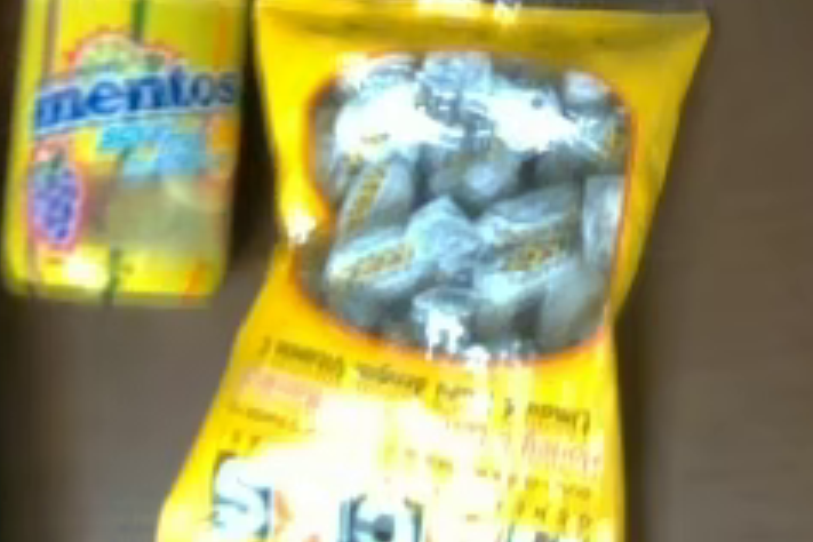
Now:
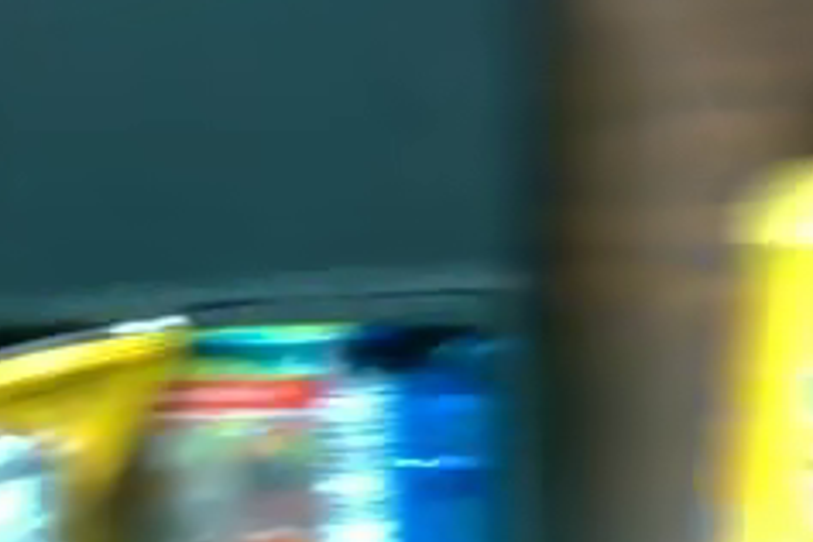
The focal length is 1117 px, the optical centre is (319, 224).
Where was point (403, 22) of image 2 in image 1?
out of view
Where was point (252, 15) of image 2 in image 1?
out of view
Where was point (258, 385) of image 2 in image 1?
out of view
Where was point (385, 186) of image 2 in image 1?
out of view
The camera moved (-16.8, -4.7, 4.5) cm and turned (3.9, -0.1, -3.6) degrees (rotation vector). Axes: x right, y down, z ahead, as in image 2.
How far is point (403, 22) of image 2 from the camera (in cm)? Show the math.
Match in image 1: out of view, so can't triangulate
Estimated depth ≈ 27.7 cm
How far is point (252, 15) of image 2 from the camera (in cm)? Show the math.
Match in image 1: out of view, so can't triangulate
Estimated depth ≈ 29.6 cm
